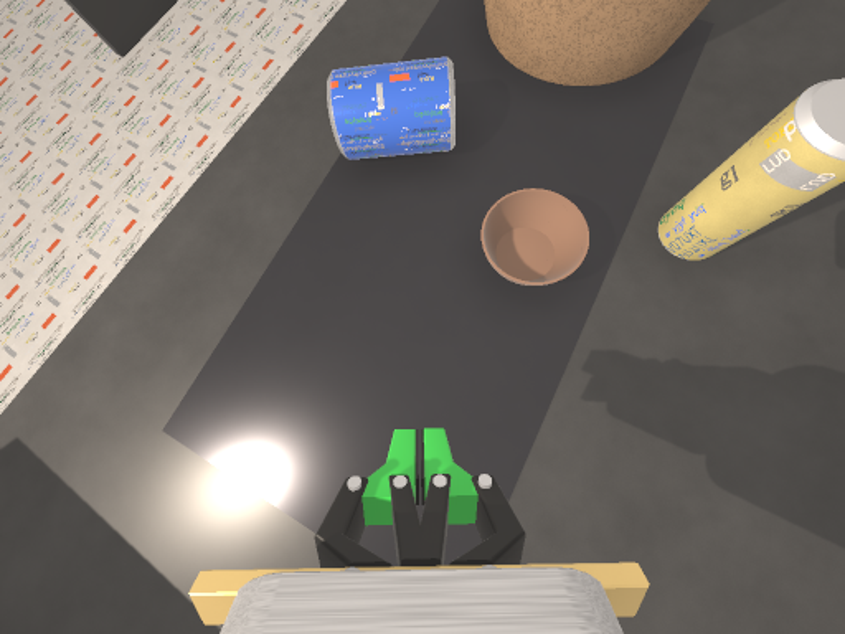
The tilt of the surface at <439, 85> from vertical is 70°.
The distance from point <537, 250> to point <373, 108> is 188 millimetres.
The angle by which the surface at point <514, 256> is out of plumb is 90°.
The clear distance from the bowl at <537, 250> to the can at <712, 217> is 78 millimetres.
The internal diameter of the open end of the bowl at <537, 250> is 81 millimetres.
